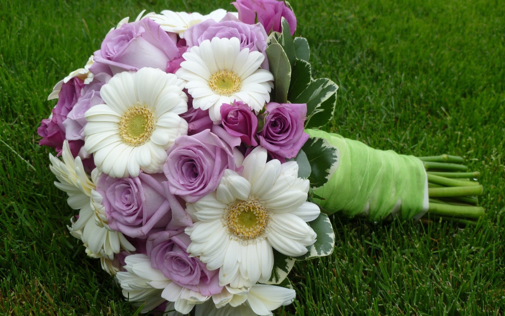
How wide is the white gerbera daisy at x=252, y=220, for grasping purposes? Tell me briefly.
Answer:
10 centimeters wide.
How long do you think the purple rose at x=141, y=205 is? Tell me briefly.
Answer:
Around 7 centimeters long.
Tell me the distance from the viewpoint to the variegated green leaf at x=279, y=72. Answer in a sentence.
Answer:
I'd say 47 centimeters.
Would the leaf with white margin at x=321, y=160 go between two walls 1 centimeter apart? Return a boolean.
Answer:
False
